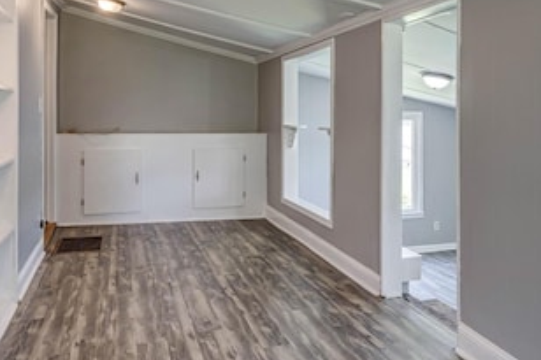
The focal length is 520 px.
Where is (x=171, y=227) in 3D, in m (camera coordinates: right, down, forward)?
(-1.10, 0.51, 6.06)

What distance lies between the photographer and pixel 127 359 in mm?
2887

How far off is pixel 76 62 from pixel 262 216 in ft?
9.53

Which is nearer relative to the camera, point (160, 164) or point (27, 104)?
point (27, 104)

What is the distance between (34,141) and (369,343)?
2.99 meters

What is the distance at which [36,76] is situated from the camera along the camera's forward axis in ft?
13.9

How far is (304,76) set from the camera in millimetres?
7130

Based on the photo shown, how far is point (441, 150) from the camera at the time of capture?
705 centimetres

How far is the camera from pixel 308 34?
4.66m

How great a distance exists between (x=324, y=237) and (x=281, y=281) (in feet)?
2.69

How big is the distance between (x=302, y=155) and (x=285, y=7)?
12.7 feet

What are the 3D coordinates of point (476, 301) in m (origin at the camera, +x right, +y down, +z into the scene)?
(1.09, 0.62, 2.73)

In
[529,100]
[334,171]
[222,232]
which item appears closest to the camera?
[529,100]

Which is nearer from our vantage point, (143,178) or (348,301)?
(348,301)

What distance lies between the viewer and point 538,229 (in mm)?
2251

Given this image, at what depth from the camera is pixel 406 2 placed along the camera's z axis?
10.3 feet

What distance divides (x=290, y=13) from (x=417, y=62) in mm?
1659

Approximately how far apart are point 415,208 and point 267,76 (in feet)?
8.96

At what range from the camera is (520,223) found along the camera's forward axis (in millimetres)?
2358

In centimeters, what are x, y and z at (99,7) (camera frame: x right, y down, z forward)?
(-183, -187, 555)

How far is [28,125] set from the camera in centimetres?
396

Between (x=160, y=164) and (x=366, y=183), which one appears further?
(x=160, y=164)

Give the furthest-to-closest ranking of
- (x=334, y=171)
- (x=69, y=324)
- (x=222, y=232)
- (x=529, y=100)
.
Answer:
(x=222, y=232), (x=334, y=171), (x=69, y=324), (x=529, y=100)
